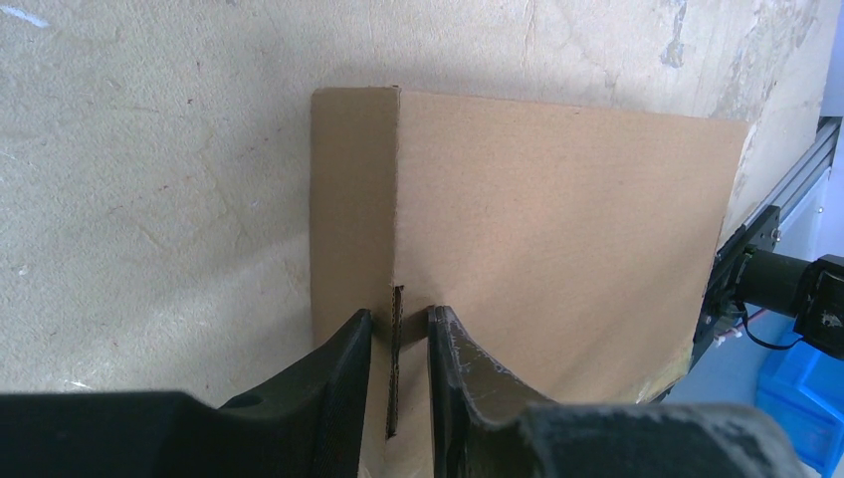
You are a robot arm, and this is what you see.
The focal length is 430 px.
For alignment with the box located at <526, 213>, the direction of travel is right.
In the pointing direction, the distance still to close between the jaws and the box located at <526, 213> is 3.1 centimetres.
